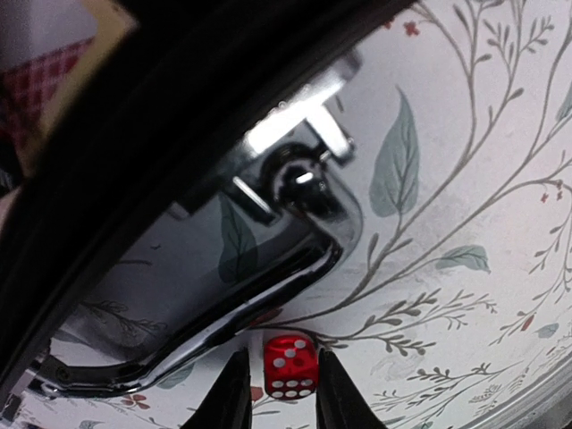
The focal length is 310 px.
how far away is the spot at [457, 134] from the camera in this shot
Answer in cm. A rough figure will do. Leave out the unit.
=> 7
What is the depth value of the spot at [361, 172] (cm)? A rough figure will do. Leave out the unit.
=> 7
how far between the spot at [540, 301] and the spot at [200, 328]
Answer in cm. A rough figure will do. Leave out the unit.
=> 15
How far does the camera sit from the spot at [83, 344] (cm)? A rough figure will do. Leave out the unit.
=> 9
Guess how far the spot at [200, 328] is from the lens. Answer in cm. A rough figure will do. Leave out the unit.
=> 8
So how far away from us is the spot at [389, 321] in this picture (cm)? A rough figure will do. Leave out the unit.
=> 9
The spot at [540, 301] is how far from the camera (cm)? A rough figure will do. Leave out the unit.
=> 10
